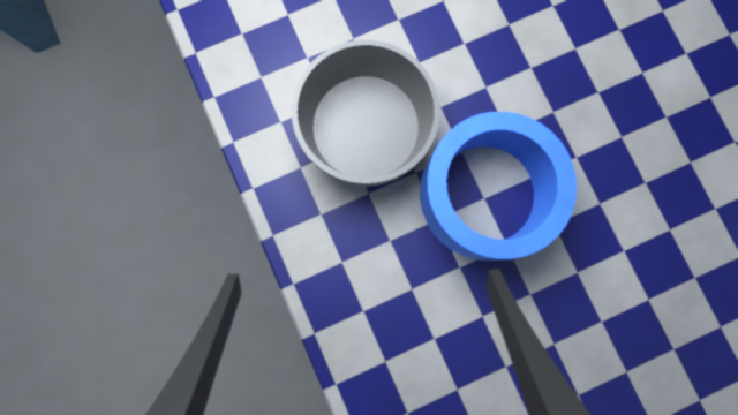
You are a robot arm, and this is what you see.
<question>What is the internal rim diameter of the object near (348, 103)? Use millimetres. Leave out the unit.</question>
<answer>95</answer>
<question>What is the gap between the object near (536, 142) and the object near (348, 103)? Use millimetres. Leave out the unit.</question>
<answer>4</answer>
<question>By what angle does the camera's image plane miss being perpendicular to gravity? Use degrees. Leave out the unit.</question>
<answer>7</answer>
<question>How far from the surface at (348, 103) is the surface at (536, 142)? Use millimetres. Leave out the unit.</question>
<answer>143</answer>
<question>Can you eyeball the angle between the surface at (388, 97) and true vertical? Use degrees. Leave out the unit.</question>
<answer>90</answer>
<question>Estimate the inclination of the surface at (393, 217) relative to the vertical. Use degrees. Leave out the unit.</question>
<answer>90</answer>
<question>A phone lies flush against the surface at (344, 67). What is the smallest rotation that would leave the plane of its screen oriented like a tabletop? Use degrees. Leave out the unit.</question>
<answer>78</answer>
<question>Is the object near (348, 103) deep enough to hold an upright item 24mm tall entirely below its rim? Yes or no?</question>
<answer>Yes.</answer>
